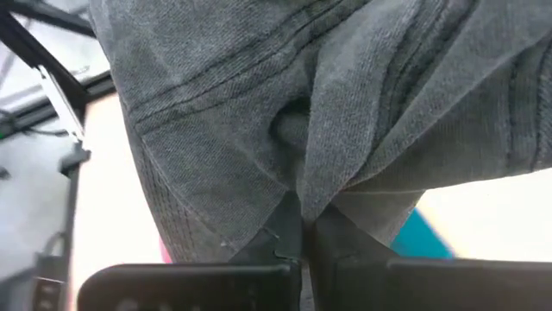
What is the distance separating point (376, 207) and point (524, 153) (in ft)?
0.17

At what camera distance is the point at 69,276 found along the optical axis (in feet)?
1.26

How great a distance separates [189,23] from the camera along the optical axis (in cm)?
8.7

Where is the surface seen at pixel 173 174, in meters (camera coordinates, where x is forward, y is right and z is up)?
(0.102, -0.037, -0.006)

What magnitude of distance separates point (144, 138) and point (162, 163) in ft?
0.04

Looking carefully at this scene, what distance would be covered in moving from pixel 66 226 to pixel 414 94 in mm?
526

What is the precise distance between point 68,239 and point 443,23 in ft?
1.71

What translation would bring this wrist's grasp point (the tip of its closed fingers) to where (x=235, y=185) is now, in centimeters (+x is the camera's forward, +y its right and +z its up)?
(-0.3, -2.5, 0.8)

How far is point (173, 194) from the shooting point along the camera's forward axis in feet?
0.35

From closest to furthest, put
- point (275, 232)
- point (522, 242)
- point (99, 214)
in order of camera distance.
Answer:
point (275, 232) < point (522, 242) < point (99, 214)

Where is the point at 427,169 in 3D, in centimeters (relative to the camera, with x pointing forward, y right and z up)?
(9.7, 5.4, -0.4)

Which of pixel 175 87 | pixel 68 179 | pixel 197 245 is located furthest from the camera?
pixel 68 179

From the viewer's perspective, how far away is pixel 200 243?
0.403 feet

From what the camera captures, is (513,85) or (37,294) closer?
(513,85)

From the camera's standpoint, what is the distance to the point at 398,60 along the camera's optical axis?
78mm

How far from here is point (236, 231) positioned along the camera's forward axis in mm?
114

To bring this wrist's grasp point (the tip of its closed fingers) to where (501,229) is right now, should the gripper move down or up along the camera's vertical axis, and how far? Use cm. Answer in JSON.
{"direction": "down", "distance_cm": 6.1}

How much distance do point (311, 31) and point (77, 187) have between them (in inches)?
21.15

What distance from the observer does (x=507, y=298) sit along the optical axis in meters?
0.04

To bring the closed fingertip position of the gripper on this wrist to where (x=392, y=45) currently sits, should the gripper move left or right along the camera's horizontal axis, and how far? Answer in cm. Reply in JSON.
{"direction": "right", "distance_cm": 2.1}

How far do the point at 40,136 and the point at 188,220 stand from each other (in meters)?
0.67

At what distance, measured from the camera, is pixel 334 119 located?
7.9 cm

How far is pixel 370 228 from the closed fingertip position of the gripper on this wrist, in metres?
0.03

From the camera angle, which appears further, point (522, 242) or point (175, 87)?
point (522, 242)

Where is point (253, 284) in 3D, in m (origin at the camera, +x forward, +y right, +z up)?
(0.034, -0.002, -0.016)

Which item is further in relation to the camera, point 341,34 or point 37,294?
point 37,294

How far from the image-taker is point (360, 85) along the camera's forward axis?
0.08 metres
